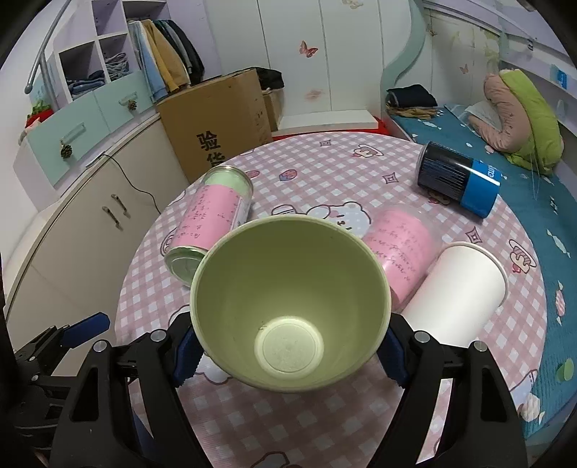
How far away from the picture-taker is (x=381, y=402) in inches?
4.64

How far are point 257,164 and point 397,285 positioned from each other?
312 mm

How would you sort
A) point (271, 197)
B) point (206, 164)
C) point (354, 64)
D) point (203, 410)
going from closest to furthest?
1. point (203, 410)
2. point (271, 197)
3. point (206, 164)
4. point (354, 64)

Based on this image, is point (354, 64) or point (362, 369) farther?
point (354, 64)

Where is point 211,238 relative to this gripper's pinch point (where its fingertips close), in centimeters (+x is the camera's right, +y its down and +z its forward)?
(-6.5, -3.3, 5.1)

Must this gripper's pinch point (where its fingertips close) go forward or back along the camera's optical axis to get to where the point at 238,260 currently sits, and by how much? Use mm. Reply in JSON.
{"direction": "back", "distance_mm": 20}

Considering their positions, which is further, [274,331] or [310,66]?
[310,66]

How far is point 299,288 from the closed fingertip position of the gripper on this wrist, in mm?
7

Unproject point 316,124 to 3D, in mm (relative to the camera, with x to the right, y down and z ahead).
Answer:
(180, -691, 1269)

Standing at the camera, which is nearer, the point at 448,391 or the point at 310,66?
the point at 448,391

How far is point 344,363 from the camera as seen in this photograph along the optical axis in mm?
85

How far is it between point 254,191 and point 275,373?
252 mm

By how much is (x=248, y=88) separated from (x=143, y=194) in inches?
26.09

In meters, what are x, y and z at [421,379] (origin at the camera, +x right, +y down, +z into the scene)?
(0.043, 0.047, 0.051)

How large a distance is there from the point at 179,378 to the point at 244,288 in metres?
0.06

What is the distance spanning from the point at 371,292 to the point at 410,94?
4.971ft

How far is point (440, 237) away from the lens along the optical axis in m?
0.20

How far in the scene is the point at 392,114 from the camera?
3.885 ft

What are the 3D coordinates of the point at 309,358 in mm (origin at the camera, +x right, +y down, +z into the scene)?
(13, 76, 121)

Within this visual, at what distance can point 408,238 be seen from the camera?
14.7 cm

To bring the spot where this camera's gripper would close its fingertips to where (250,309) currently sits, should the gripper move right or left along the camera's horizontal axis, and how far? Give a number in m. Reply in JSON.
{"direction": "left", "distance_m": 0.023}

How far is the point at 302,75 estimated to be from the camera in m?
1.25

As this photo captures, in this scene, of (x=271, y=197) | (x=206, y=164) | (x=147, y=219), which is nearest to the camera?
(x=271, y=197)

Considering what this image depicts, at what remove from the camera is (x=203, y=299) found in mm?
88

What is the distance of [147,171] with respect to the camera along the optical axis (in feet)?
2.71

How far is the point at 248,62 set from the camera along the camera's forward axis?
46.79 inches

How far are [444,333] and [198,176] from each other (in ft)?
4.01
